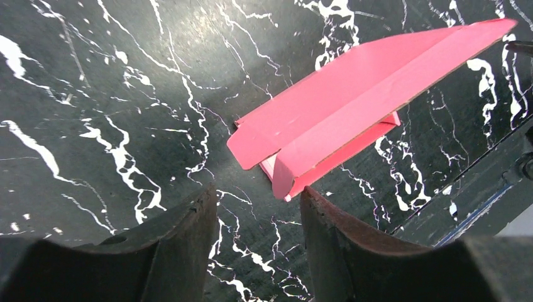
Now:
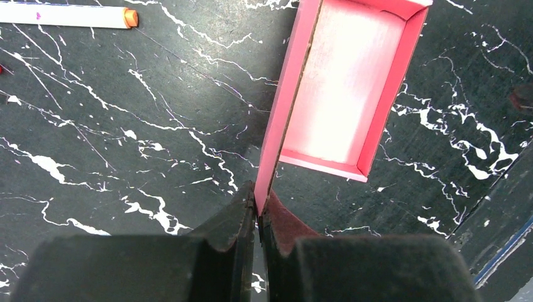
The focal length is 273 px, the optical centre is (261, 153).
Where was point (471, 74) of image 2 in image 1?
[418, 121]
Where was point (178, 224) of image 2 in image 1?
[134, 168]
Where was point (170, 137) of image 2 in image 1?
[161, 76]
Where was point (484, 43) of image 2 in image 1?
[432, 102]
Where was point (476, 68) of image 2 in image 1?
[423, 118]
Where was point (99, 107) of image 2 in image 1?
[99, 16]
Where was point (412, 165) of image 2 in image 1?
[358, 181]
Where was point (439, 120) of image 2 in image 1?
[387, 149]
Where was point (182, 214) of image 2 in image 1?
[142, 158]
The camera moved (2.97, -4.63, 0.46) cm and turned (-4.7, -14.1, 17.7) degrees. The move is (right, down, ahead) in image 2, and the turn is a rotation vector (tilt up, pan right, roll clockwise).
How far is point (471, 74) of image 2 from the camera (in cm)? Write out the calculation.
Same point in image 1: (418, 121)
Lens distortion: small
Corrected for the turn = (418, 121) rotated by (4.7, 14.1, -17.7) degrees = (502, 21)
Parallax in y = 21 − 74 = -53 px
Pixels from centre = 21 − 153 = -132 px
Depth = (focal length × move down − pixels from centre × move ahead) ÷ parallax = (273 × (-4.63) − (-132) × 0.46) ÷ (-53) = (-1263.99 − (-60.72)) ÷ (-53) = -1203.27 ÷ (-53) = 22.7 cm
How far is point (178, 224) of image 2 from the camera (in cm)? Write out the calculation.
Same point in image 1: (134, 168)
Lens distortion: small
Corrected for the turn = (134, 168) rotated by (4.7, 14.1, -17.7) degrees = (214, 171)
Parallax in y = 171 − 224 = -53 px
Pixels from centre = 171 − 153 = 18 px
Depth = (focal length × move down − pixels from centre × move ahead) ÷ parallax = (273 × (-4.63) − 18 × 0.46) ÷ (-53) = (-1263.99 − 8.28) ÷ (-53) = -1272.27 ÷ (-53) = 24.0 cm
